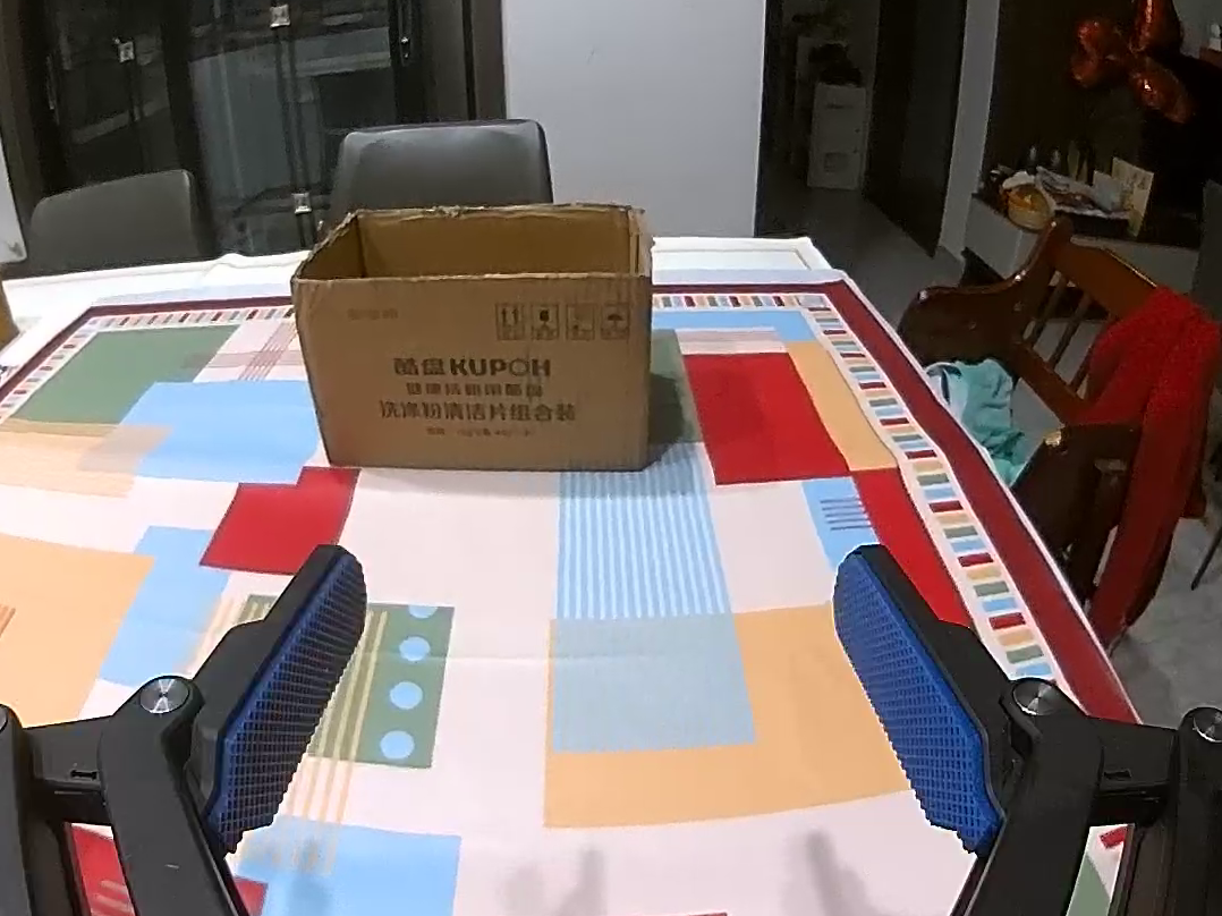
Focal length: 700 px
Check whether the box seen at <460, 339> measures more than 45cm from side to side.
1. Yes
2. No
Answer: 2
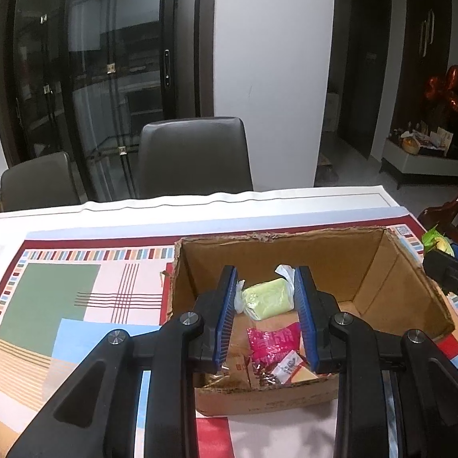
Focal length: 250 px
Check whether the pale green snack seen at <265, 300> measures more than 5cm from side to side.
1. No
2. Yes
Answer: 1
